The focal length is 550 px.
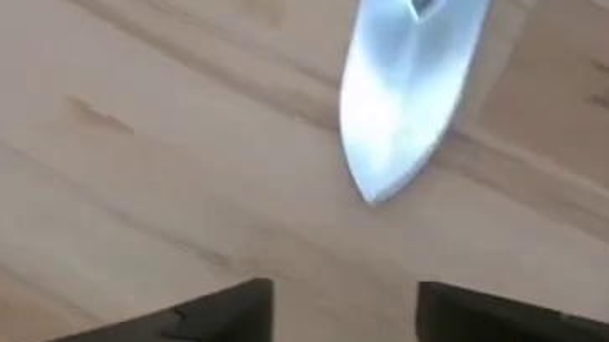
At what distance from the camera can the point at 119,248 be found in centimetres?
15.4

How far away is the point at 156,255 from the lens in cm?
15.3

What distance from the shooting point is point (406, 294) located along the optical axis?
0.485 ft

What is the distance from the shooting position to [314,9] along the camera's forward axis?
0.511ft

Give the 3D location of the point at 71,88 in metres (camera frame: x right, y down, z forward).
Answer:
(-0.068, -0.024, 0.159)

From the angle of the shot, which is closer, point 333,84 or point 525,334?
point 525,334

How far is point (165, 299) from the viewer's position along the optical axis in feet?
0.499

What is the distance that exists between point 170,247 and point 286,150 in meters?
0.043

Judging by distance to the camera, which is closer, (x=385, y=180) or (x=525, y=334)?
(x=525, y=334)

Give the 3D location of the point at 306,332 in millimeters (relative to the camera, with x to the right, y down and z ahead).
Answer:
(0, 45, 149)

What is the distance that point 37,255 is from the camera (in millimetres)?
156

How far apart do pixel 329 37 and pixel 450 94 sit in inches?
1.44

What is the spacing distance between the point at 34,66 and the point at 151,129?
0.040 meters

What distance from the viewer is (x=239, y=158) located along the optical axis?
6.06 inches

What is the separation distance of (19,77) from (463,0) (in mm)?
128

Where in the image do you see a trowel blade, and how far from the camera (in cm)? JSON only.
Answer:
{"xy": [411, 59], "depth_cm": 15.0}

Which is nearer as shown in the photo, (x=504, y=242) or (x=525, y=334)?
(x=525, y=334)

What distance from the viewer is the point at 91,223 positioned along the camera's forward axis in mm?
155
